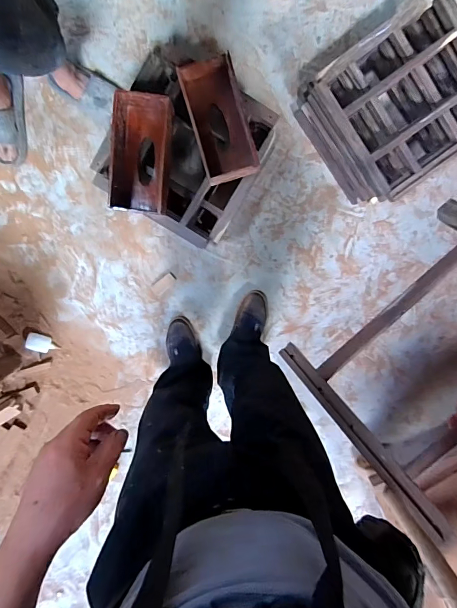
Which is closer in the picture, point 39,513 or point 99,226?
point 39,513

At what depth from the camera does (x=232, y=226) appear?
1.145m

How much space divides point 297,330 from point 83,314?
71.0 centimetres

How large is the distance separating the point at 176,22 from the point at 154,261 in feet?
2.324

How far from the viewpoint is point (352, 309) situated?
1.223 meters

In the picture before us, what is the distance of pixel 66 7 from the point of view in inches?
39.73

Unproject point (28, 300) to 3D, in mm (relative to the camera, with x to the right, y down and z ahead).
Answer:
(-644, -15, 1178)

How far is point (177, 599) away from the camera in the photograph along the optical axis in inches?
11.72

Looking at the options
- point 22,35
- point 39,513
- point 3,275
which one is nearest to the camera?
point 39,513

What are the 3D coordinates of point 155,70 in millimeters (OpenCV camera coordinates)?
(-188, -608, 914)

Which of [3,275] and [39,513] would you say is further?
[3,275]

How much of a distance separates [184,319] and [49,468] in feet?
2.872

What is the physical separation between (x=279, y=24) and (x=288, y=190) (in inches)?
18.70

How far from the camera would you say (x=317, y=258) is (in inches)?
46.58

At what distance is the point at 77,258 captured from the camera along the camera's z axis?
116.6cm

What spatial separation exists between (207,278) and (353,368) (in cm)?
61.1

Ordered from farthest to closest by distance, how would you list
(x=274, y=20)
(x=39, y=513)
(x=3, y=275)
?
1. (x=3, y=275)
2. (x=274, y=20)
3. (x=39, y=513)

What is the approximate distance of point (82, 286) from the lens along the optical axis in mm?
1184

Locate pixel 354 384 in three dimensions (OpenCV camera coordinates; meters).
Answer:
(0.445, 0.277, 1.308)

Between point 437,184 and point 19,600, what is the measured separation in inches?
51.50

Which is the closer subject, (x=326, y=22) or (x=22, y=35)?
(x=22, y=35)

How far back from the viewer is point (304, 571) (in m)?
0.318

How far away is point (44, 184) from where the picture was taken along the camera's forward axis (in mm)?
1114
